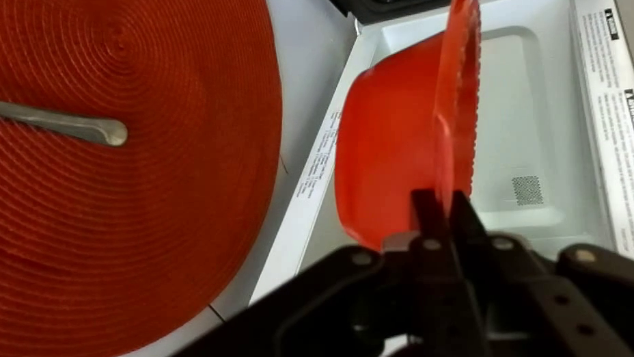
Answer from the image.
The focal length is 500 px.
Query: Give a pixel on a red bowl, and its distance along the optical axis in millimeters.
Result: (392, 138), 181 millimeters
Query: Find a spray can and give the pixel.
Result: not in the image
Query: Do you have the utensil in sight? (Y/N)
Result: Y
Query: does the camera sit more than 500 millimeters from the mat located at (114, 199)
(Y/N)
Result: N
